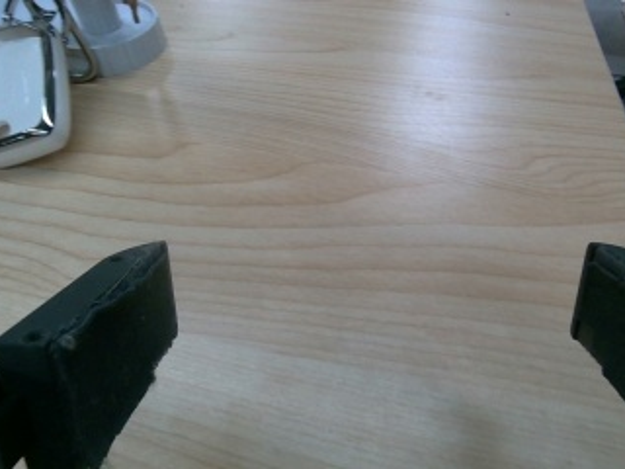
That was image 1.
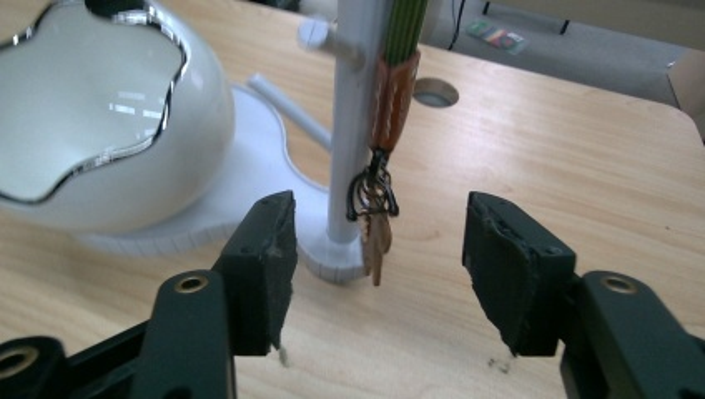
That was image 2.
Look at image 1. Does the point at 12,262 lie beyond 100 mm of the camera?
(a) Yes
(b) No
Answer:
a
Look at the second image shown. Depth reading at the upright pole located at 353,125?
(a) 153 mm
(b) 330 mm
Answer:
a
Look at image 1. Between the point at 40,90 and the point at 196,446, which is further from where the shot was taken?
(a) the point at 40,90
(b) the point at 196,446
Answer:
a
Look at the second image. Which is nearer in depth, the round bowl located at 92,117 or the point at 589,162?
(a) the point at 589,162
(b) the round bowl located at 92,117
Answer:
b
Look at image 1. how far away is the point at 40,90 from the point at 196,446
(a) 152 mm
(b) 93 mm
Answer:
a
